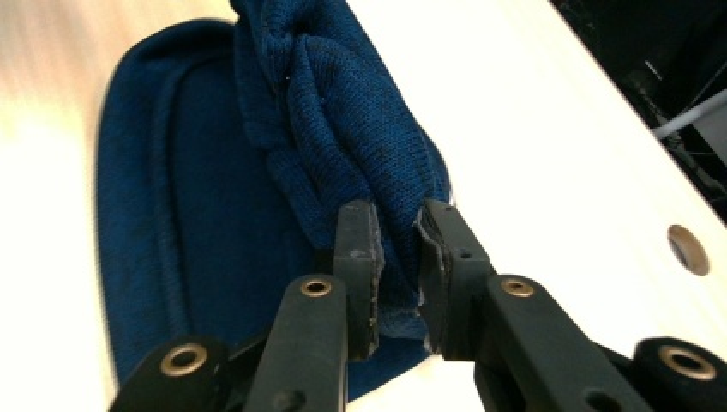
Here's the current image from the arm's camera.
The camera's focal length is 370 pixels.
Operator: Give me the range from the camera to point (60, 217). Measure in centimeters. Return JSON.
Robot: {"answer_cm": 17.5}
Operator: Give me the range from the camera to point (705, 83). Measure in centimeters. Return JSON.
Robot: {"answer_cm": 150.6}
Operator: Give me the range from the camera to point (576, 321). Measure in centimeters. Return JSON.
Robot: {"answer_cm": 25.7}
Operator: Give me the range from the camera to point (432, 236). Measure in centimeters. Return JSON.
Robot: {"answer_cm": 8.8}
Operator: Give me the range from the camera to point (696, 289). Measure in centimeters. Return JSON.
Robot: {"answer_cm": 31.8}
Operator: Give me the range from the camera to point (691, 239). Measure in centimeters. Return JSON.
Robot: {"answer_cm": 34.8}
